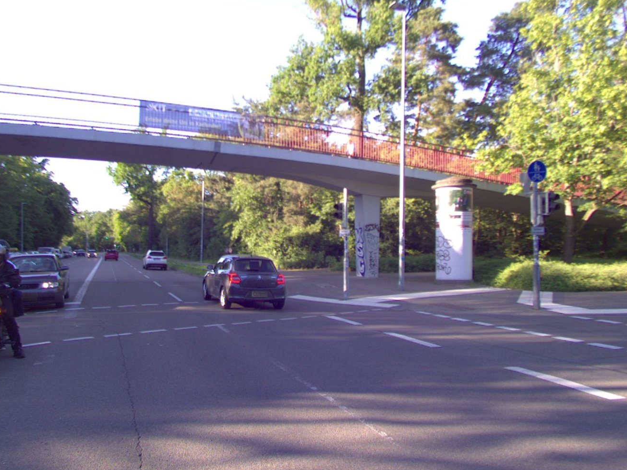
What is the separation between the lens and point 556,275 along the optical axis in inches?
706

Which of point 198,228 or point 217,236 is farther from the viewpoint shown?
point 198,228

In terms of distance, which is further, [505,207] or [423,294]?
[505,207]

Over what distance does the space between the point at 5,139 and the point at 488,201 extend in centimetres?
2301

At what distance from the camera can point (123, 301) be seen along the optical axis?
41.7ft

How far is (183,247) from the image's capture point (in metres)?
55.1

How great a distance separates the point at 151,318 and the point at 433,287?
11165mm

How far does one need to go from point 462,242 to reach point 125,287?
514 inches

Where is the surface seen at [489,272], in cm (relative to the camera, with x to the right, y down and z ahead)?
(698, 149, 2022)

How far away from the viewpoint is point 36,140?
16.2 m

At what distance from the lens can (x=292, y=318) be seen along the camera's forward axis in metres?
10.6

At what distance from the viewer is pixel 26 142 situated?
16.3 m

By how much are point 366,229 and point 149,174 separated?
56.3 meters

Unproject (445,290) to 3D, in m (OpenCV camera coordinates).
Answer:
(4.46, 1.87, 16.98)

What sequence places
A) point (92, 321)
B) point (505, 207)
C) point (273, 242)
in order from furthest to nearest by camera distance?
point (273, 242) > point (505, 207) > point (92, 321)

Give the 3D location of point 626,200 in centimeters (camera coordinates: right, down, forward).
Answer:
(1418, -153, 2383)

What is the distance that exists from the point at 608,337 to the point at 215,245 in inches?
1686

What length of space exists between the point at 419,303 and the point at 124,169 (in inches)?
2523

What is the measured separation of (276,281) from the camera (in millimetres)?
11316

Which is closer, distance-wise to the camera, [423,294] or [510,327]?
[510,327]

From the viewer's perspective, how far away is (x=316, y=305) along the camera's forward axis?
1358cm

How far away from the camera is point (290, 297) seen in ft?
37.6

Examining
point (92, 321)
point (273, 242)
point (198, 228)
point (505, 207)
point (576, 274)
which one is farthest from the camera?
point (198, 228)
